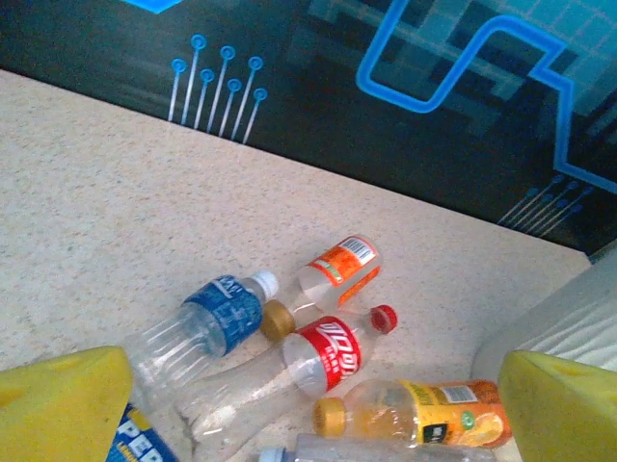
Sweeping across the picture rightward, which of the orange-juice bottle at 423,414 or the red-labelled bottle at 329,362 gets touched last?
the orange-juice bottle
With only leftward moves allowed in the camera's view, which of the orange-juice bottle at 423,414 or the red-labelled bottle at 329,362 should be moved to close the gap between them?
the orange-juice bottle
